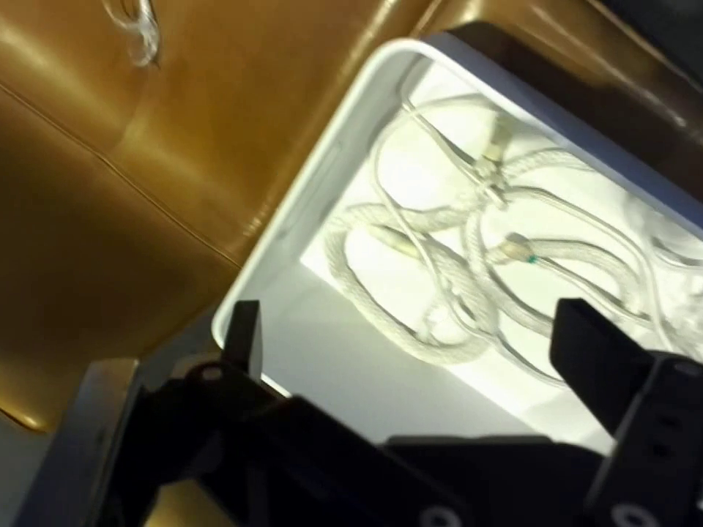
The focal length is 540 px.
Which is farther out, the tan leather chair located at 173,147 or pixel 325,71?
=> the tan leather chair located at 173,147
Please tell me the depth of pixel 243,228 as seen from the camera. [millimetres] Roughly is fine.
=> around 577 millimeters
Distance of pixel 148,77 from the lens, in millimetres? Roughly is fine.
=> around 547 millimeters
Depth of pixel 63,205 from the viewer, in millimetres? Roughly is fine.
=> around 539 millimeters
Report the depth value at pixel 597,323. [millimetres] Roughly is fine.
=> around 143 millimeters
